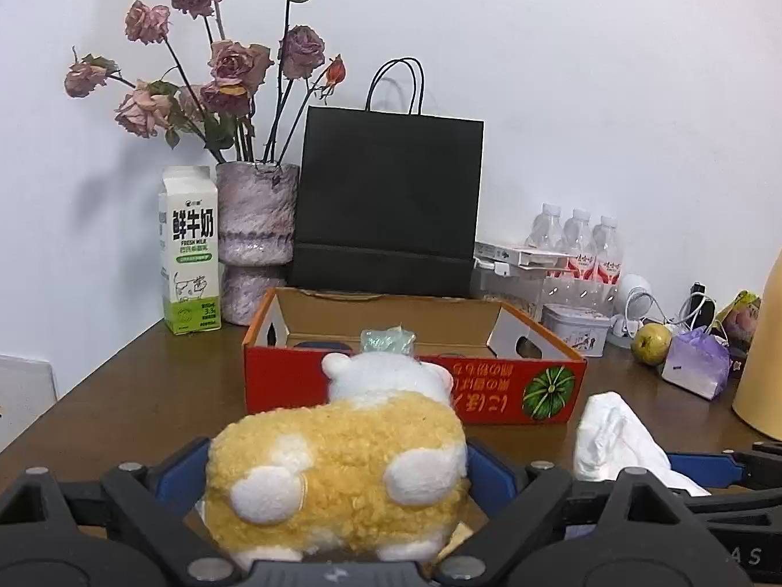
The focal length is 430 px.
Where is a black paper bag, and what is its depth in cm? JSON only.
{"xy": [389, 201], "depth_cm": 57.6}
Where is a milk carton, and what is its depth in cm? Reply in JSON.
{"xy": [189, 259], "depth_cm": 55.8}
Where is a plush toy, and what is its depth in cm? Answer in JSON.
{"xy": [340, 472], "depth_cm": 11.8}
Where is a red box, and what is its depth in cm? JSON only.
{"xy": [486, 397], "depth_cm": 37.9}
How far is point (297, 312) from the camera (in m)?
0.581
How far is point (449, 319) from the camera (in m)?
0.589
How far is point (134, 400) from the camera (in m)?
0.394
